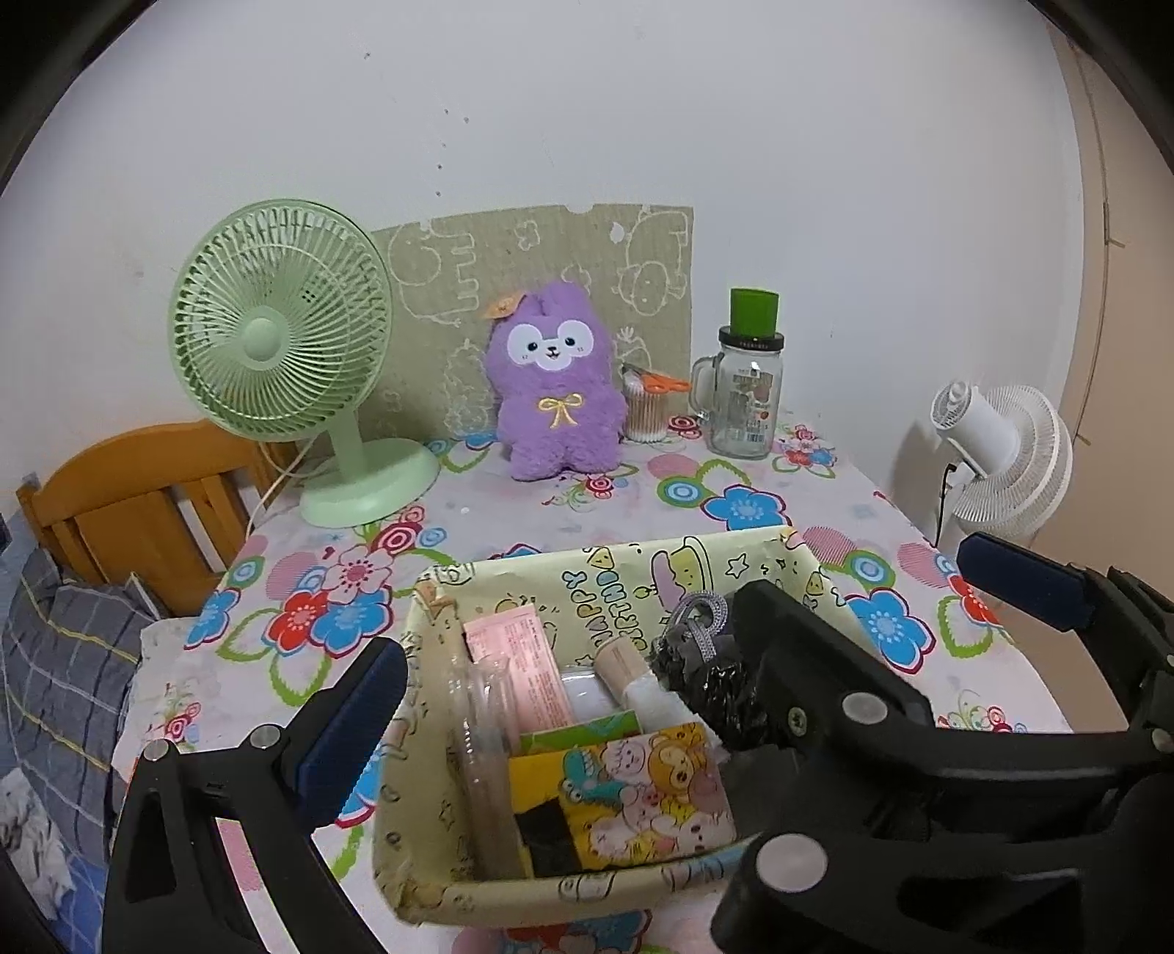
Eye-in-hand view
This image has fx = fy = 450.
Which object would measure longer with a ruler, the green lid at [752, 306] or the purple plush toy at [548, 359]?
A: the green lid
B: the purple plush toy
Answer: B
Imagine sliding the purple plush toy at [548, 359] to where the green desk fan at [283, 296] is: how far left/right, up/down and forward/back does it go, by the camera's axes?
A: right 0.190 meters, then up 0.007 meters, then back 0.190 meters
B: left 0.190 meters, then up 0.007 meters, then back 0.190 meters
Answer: B
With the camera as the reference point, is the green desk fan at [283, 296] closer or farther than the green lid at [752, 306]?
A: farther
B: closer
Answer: B
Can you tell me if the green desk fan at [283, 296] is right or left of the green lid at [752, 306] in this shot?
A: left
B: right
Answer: A
